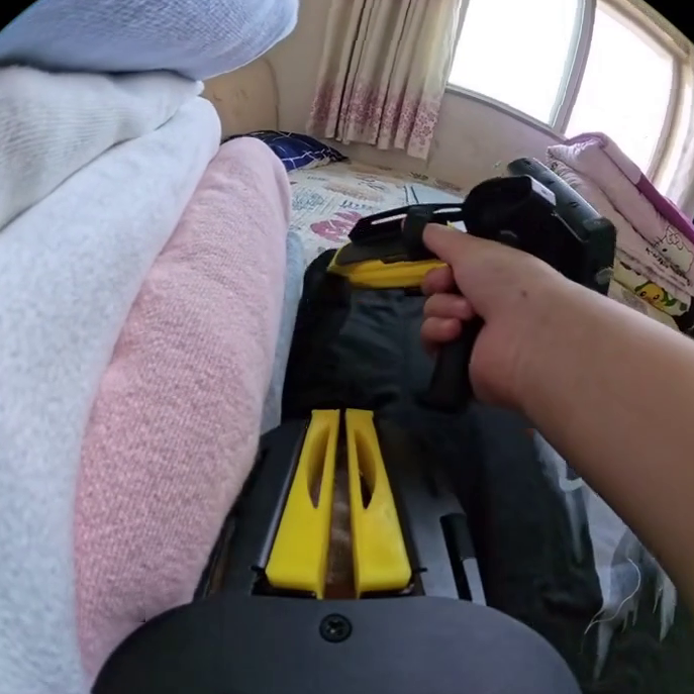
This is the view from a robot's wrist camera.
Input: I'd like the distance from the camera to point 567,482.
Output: 7.7 in.
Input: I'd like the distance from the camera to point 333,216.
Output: 24.4 in.
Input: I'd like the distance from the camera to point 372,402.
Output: 9.8 in.
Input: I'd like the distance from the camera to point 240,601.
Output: 1.5 in.
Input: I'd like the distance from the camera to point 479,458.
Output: 8.2 in.
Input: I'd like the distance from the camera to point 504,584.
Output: 5.0 in.
